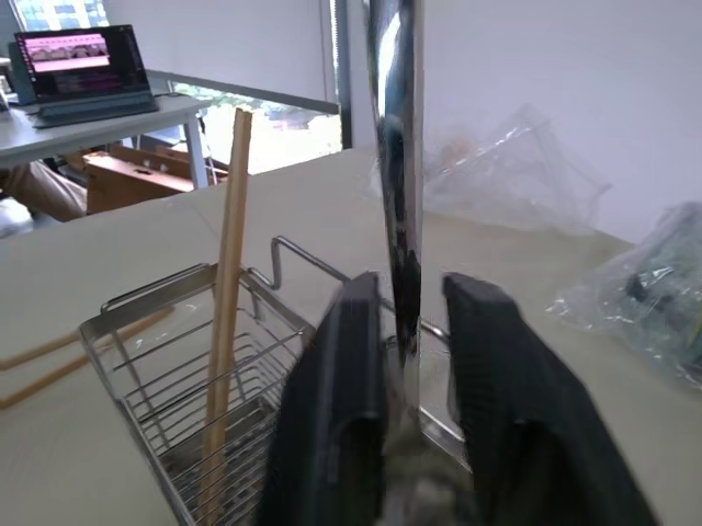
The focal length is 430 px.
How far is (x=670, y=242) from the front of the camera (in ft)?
1.293

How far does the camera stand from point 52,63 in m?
1.147

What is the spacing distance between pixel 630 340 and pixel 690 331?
0.044m

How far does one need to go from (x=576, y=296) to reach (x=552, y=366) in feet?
1.331

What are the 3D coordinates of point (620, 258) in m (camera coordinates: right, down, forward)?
(0.266, -0.004, 0.415)

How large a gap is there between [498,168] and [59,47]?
120.5 centimetres

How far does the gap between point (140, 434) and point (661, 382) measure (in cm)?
38.4

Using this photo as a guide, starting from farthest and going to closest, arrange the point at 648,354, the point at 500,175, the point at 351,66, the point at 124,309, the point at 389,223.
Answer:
1. the point at 351,66
2. the point at 500,175
3. the point at 648,354
4. the point at 124,309
5. the point at 389,223

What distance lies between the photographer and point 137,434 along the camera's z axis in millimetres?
186

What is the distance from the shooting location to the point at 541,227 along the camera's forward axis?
0.549 meters

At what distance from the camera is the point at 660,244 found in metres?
0.394

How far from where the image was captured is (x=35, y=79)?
114.9cm

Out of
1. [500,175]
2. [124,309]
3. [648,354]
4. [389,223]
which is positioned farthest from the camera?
[500,175]

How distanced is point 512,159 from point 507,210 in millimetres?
67

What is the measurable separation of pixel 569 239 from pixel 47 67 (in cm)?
133.2

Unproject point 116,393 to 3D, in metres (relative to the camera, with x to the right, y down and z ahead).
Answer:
(-0.107, 0.062, 0.201)

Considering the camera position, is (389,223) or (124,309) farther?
(124,309)

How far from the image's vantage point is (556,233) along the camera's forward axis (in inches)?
21.18

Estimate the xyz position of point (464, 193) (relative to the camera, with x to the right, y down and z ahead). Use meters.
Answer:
(0.155, -0.090, 0.563)

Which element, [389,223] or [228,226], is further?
[228,226]

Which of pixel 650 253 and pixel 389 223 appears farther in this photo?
pixel 650 253

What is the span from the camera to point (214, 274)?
242mm

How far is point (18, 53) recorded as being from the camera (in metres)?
1.138
